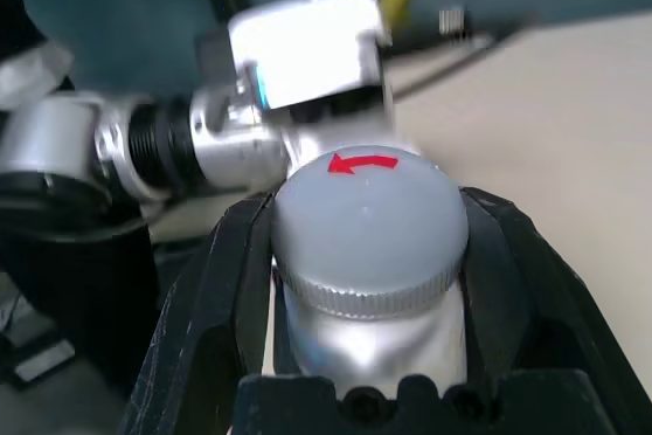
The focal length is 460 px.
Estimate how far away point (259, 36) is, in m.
0.172
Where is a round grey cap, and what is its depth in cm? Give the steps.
Position in the image: (372, 226)
Endpoints: (272, 232), (467, 232)
Apparent size = 467 - 272 = 195 px
Real size ≈ 5.1 cm
Distance = focal length · real size / apparent size = 460 · 5.1 / 195 = 12.0 cm
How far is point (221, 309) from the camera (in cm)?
8.5
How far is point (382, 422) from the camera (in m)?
0.060
